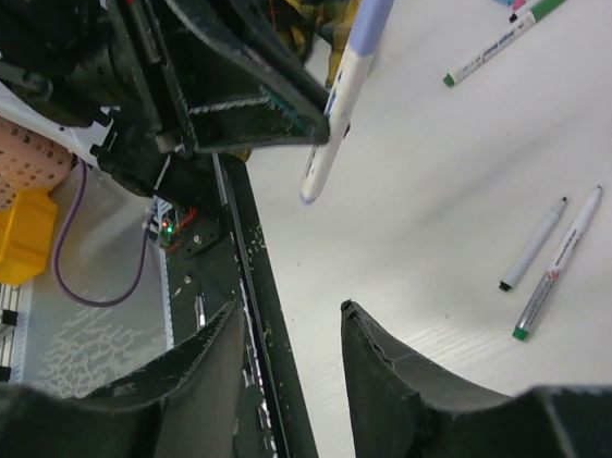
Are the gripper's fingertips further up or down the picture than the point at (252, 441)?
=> up
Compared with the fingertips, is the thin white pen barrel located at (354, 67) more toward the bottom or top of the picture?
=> top
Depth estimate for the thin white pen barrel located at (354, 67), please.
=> about 178 millimetres
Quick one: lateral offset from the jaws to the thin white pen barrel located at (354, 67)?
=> right: 26 millimetres
